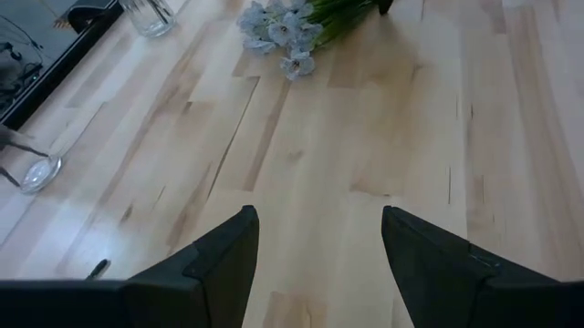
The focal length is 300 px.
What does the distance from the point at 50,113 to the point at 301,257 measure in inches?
17.61

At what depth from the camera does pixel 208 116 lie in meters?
0.348

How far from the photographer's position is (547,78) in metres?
0.267

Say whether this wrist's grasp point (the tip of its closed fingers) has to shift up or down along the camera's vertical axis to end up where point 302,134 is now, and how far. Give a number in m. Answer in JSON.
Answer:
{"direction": "up", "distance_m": 0.052}

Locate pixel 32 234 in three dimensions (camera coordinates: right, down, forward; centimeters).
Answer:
(-28.1, 7.3, 31.3)

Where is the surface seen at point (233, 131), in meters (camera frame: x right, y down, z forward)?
(-0.068, -0.039, 0.326)

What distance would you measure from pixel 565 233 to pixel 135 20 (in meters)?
0.585

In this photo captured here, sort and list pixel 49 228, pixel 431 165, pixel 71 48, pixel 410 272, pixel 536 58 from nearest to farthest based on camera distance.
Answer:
pixel 410 272
pixel 431 165
pixel 536 58
pixel 49 228
pixel 71 48

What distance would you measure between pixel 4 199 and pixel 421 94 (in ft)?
1.622

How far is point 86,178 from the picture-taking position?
0.341m

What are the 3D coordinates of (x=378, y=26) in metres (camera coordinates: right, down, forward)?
(0.103, -0.173, 0.364)

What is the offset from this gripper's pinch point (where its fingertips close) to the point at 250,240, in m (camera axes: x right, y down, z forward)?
(-0.024, 0.004, -0.019)

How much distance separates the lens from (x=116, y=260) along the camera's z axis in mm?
271

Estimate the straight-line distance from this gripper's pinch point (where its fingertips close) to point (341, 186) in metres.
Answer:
0.151

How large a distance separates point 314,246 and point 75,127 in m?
0.378

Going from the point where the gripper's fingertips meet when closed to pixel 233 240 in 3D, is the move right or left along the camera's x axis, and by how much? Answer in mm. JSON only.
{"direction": "left", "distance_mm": 26}

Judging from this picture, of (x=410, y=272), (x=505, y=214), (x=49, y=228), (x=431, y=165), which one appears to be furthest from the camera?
(x=49, y=228)

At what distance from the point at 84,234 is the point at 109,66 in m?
0.299

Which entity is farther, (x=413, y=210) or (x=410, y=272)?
(x=413, y=210)

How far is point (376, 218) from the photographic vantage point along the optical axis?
0.769 feet

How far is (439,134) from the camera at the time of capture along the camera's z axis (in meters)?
0.261

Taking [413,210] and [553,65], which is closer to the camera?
[413,210]

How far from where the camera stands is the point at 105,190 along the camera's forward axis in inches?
12.72

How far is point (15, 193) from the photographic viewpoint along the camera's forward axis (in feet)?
1.168

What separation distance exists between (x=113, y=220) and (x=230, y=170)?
0.130 m

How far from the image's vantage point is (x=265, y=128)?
12.46 inches

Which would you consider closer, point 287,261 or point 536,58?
point 287,261
